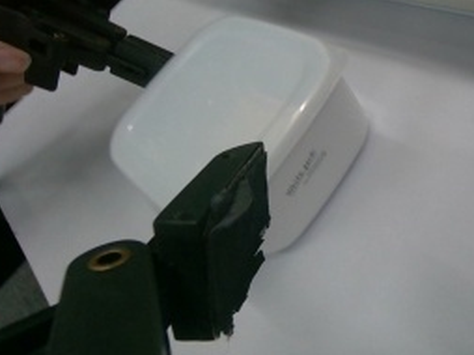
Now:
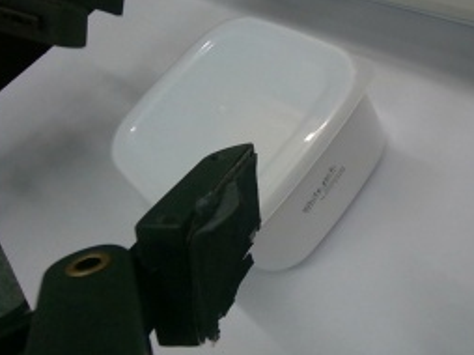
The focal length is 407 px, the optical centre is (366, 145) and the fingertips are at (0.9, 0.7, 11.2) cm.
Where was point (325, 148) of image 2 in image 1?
[303, 133]
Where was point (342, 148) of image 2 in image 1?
[321, 132]
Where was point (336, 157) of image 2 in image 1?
[316, 142]
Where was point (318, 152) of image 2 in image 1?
[295, 136]
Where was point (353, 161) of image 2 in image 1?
[335, 145]
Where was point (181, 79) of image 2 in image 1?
[174, 78]
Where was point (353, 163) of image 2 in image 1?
[335, 147]
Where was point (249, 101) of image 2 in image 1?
[234, 94]
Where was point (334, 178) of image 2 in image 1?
[316, 162]
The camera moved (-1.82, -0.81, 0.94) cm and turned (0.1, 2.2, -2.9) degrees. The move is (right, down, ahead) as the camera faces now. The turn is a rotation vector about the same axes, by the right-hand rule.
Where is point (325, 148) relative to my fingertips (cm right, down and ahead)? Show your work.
Same point in image 1: (303, 133)
Lens distortion: small
Without the rotation = (303, 133) rotated by (-0.1, -2.2, 2.9) degrees = (288, 130)
Disparity in x = 288 - 325 = -37 px
Pixels from centre = 288 - 366 = -78 px
Depth = (focal length * move right - pixels from centre * move ahead) / disparity = (407 * (-1.82) - (-78) * 0.94) / (-37) = (-740.74 - (-73.32)) / (-37) = -667.42 / (-37) = 18.0 cm
Right of the camera = (x - centre x) * depth / focal length = (325 - 366) * 18.0 / 407 = -1.8 cm
Down from the camera = (y - centre y) * depth / focal length = (148 - 145) * 18.0 / 407 = 0.1 cm
Offset = (right, down, depth) - fingertips = (-1.8, 0.1, 18.0) - (0.9, 0.7, 11.2) = (-2.7, -0.6, 6.8) cm
Would the fingertips close on that exact spot? no
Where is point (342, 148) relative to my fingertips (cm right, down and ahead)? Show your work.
Same point in image 1: (321, 132)
Lens distortion: small
Without the rotation = (321, 132) rotated by (-0.1, -2.2, 2.9) degrees = (306, 130)
Disparity in x = 306 - 342 = -36 px
Pixels from centre = 306 - 366 = -60 px
Depth = (focal length * move right - pixels from centre * move ahead) / disparity = (407 * (-1.82) - (-60) * 0.94) / (-36) = (-740.74 - (-56.4)) / (-36) = -684.34 / (-36) = 19.0 cm
Right of the camera = (x - centre x) * depth / focal length = (342 - 366) * 19.0 / 407 = -1.1 cm
Down from the camera = (y - centre y) * depth / focal length = (148 - 145) * 19.0 / 407 = 0.1 cm
Offset = (right, down, depth) - fingertips = (-1.1, 0.1, 19.0) - (0.9, 0.7, 11.2) = (-2.0, -0.6, 7.8) cm
Would the fingertips close on that exact spot? no
